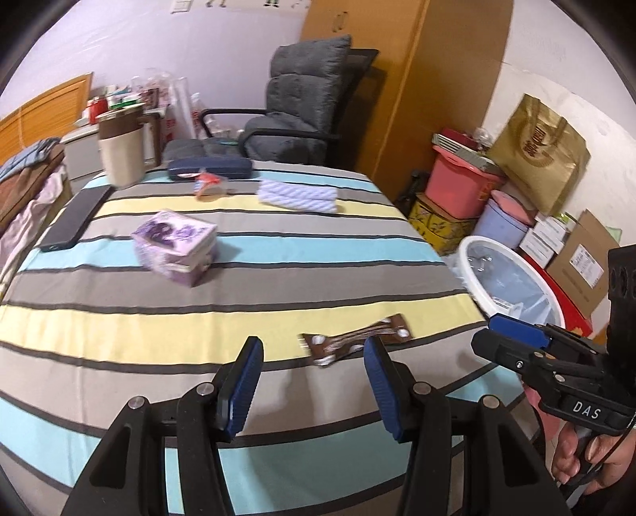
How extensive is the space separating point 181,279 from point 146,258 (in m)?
0.042

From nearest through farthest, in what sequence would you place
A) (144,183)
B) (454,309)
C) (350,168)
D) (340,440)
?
(340,440), (454,309), (144,183), (350,168)

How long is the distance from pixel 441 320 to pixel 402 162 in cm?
66.5

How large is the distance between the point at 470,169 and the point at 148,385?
854 mm

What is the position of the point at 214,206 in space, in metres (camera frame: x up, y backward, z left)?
(0.094, -0.290, 0.131)

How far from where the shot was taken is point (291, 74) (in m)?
0.510

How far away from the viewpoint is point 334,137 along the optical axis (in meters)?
0.545

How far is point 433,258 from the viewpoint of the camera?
30.8cm

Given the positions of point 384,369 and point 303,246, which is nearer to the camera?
point 384,369

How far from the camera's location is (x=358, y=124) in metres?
0.655

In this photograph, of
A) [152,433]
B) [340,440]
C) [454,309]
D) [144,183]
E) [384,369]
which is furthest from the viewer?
[144,183]

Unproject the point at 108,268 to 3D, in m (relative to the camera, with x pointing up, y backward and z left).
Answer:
(0.010, -0.177, 0.204)

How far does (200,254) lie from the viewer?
188 mm

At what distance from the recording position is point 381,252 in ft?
0.942

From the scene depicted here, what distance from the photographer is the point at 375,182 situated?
2.404 ft

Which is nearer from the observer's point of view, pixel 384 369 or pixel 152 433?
pixel 152 433

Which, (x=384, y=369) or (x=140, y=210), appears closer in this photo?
(x=384, y=369)

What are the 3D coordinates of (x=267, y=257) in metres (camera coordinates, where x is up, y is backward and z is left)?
(0.021, -0.240, 0.047)

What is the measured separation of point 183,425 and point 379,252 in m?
0.271

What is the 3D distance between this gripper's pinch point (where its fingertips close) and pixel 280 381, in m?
0.046

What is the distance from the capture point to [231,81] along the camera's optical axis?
0.824 meters

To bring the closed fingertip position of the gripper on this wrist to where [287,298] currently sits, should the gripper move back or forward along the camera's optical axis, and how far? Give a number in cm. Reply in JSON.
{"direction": "forward", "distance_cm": 7.7}

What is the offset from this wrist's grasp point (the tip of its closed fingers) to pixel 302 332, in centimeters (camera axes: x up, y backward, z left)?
(-0.6, -5.5, 1.0)

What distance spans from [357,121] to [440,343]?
2.363 feet

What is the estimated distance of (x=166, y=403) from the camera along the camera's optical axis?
6.8cm

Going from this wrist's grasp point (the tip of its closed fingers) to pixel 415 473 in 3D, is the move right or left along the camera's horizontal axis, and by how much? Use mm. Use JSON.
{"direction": "right", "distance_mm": 25}

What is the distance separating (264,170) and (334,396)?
0.391 m
